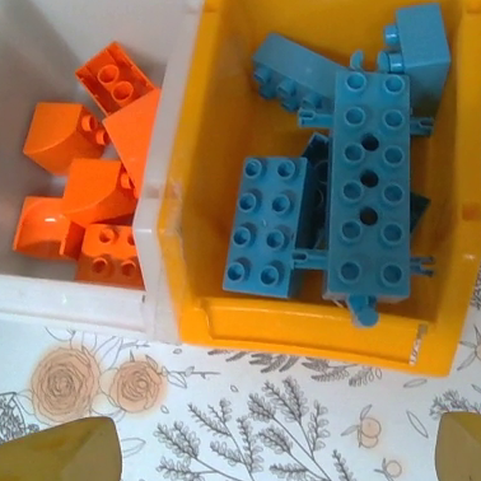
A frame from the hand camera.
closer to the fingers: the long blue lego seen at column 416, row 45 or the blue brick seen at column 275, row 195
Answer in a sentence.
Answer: Measured against the long blue lego seen at column 416, row 45 and the blue brick seen at column 275, row 195, the gripper tips sit closer to the blue brick.
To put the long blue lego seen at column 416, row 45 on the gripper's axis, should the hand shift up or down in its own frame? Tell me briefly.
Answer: You'd move up.
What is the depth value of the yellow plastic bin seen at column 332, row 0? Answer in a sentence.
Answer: The yellow plastic bin seen at column 332, row 0 appears at a camera distance of 23.4 cm.
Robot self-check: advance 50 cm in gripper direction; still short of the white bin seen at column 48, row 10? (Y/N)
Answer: N.
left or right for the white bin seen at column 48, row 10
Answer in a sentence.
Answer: In the photo, the white bin seen at column 48, row 10 is found to the left of the gripper.
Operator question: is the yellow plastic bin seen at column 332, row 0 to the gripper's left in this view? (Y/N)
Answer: N.
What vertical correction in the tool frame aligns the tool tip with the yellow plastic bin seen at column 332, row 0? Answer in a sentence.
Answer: The gripper's vertical error to the yellow plastic bin seen at column 332, row 0, expressed in its own frame, is 7.9 cm up.
